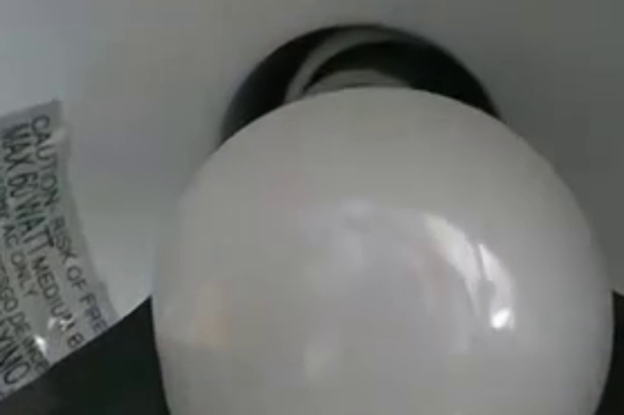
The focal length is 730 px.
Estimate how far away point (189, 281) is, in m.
0.078
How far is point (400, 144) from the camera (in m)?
0.077
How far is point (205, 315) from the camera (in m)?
0.077
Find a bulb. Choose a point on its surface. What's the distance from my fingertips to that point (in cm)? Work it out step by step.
Where the fingertips would meet: at (386, 307), depth ≈ 10.9 cm
Bulb: at (384, 301), depth ≈ 7.3 cm
Forward = object depth - fingertip depth = 7.3 - 10.9 = -3.6 cm
Right of the fingertips ≈ -0.4 cm
Down from the fingertips ≈ -0.7 cm
Distance = √(forward² + right² + down²) = √((-3.6)² + (-0.4)² + (-0.7)²) = 3.7 cm
